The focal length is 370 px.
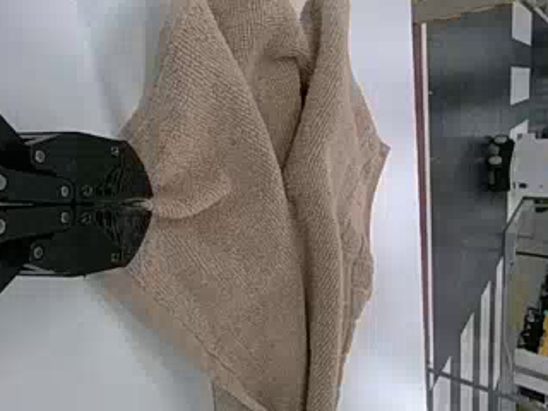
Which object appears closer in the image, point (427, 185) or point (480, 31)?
point (427, 185)

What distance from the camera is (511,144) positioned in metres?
4.39

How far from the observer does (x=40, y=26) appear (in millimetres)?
164

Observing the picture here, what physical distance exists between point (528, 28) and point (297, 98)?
309.11 inches

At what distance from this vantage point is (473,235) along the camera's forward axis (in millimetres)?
4256

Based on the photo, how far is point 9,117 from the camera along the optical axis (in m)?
0.16

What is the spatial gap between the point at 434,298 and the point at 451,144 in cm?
140.5

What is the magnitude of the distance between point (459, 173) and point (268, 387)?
3888mm

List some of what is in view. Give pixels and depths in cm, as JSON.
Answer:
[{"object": "towel", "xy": [230, 232], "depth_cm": 23.7}]

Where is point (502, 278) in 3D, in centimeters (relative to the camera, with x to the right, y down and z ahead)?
(354.6, 112.9, 569.5)

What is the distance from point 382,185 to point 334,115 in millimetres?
183

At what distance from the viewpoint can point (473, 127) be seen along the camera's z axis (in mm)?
3959

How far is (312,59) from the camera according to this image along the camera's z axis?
279 mm

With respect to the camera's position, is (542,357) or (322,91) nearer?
(322,91)

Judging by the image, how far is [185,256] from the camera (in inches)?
8.58

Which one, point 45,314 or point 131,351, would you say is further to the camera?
point 131,351

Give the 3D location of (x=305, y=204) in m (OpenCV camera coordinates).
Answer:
(0.024, -0.001, 0.287)

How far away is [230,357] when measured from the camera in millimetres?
247
